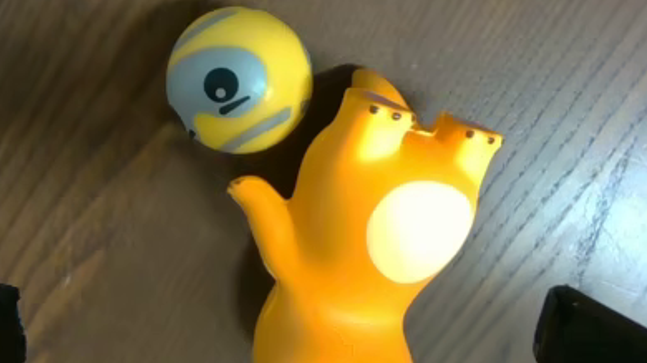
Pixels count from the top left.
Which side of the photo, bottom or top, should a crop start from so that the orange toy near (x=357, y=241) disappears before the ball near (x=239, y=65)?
bottom
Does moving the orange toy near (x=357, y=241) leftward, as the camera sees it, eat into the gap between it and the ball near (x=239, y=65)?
yes
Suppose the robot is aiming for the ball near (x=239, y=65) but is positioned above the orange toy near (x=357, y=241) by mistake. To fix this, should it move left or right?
left
